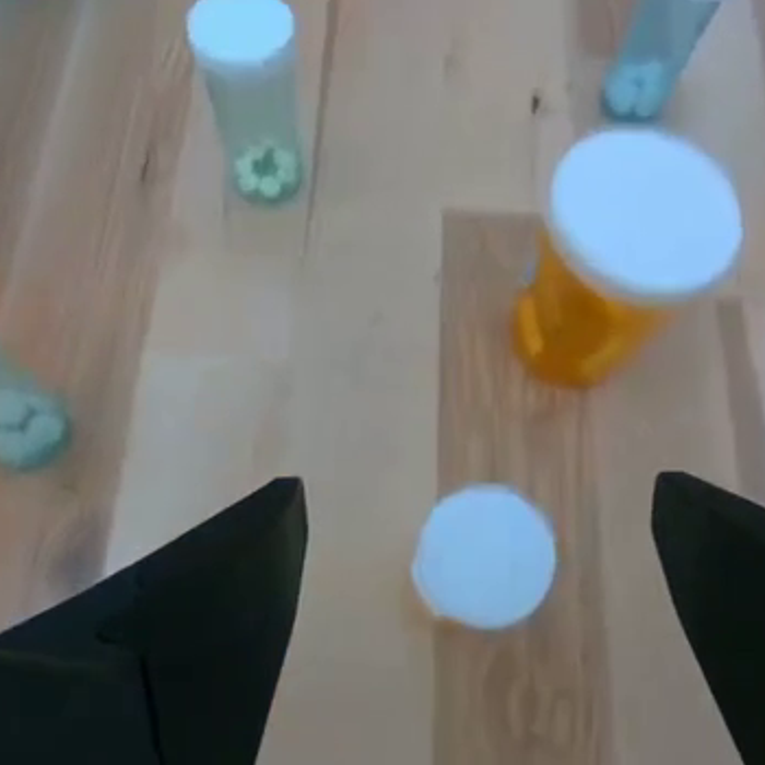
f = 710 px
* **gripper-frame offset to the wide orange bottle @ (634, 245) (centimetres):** 3.9 to the right, 3.1 up, 6.0 forward
